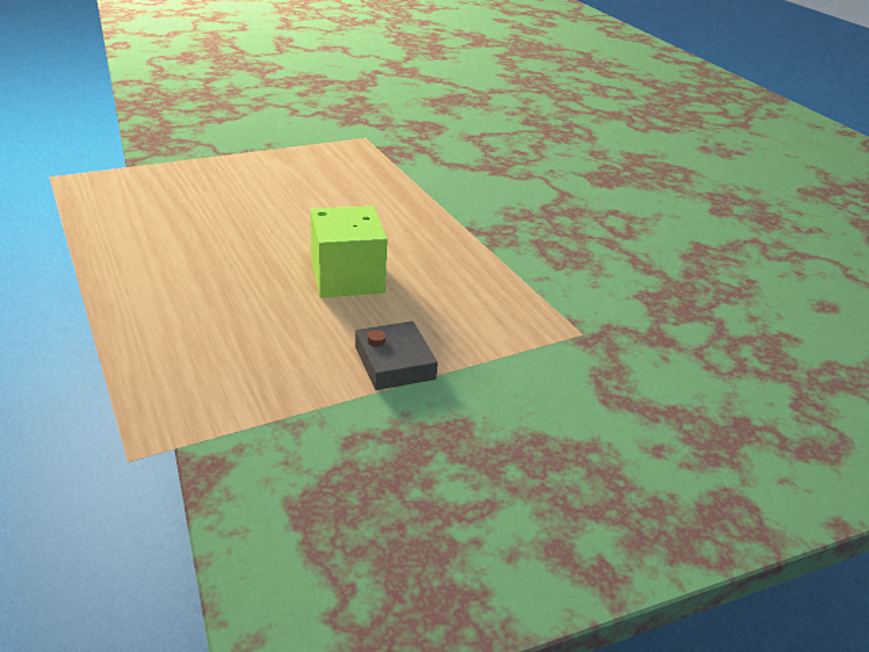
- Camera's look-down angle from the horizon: 35°
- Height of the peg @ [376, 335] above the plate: 0.7 centimeters
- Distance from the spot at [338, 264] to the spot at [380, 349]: 12.3 centimeters
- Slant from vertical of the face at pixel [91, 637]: 90°
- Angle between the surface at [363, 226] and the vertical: 89°
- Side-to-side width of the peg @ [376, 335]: 1.6 centimeters
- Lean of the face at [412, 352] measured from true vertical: 90°
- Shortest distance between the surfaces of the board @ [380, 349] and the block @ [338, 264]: 8.0 centimeters
